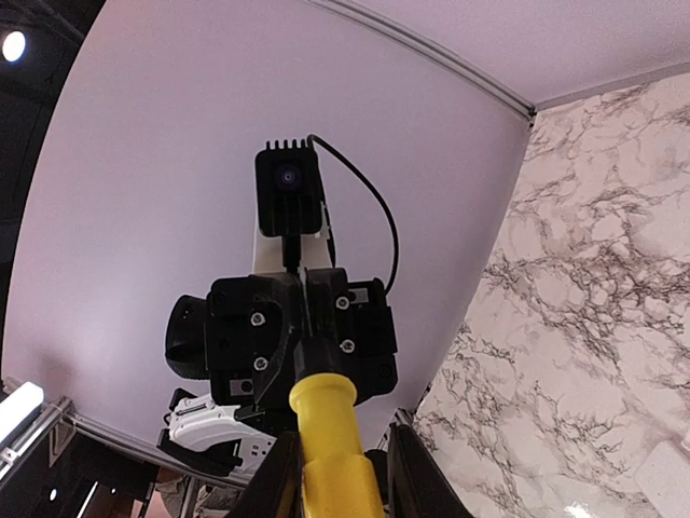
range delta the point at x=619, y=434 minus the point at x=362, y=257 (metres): -0.425
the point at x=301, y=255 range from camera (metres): 0.215
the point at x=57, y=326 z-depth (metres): 0.631
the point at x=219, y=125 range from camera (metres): 0.644
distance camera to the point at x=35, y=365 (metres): 0.627
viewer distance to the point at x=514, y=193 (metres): 0.663
